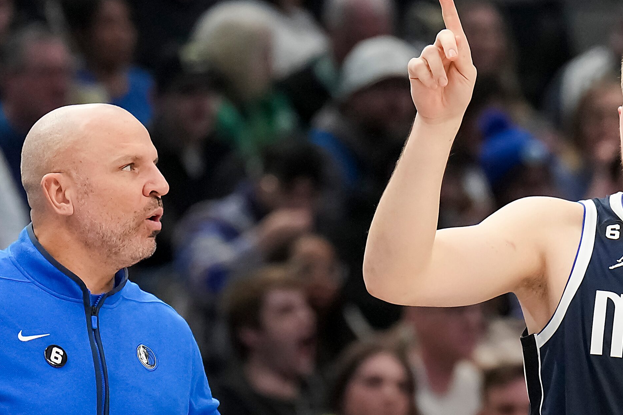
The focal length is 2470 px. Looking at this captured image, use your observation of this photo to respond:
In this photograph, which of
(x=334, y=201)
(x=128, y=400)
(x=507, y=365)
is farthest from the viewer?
(x=334, y=201)

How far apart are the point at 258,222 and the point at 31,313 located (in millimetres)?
7842

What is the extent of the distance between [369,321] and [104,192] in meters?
7.58

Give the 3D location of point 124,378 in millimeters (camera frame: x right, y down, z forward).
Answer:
(-445, 408, 5899)

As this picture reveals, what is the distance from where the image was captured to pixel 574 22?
20006 millimetres

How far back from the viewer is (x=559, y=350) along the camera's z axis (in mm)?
5932

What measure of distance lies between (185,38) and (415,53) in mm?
1536

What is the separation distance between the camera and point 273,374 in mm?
11741

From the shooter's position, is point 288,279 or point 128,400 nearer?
point 128,400

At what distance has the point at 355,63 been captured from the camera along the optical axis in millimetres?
15402

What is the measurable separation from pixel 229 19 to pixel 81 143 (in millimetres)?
9497

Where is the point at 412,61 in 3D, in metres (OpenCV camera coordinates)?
(0.22, -0.32, 5.42)

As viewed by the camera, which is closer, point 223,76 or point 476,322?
point 476,322

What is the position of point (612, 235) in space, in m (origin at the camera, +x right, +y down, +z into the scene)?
(0.75, 0.07, 6.12)

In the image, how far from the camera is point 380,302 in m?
13.5

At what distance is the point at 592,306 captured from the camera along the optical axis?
5924 mm

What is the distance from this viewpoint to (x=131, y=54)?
51.7ft

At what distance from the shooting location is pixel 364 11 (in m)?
16.4

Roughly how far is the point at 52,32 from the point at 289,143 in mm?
1431

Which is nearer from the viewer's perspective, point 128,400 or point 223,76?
point 128,400

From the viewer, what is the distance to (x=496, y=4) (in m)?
19.3

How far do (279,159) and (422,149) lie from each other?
26.7 feet

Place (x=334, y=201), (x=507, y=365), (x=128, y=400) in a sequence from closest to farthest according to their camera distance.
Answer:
1. (x=128, y=400)
2. (x=507, y=365)
3. (x=334, y=201)
